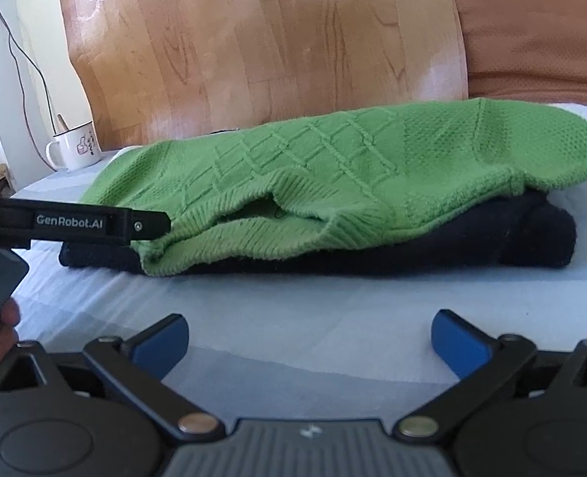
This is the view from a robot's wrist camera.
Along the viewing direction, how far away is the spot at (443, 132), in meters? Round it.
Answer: Roughly 0.22m.
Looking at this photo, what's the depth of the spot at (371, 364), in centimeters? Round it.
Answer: Roughly 14cm.
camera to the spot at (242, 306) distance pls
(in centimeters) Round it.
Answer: Roughly 18cm.
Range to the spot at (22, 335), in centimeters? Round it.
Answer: Roughly 20cm.
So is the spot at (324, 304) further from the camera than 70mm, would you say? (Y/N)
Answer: Y.
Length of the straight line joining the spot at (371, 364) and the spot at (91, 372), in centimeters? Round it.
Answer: Roughly 10cm.
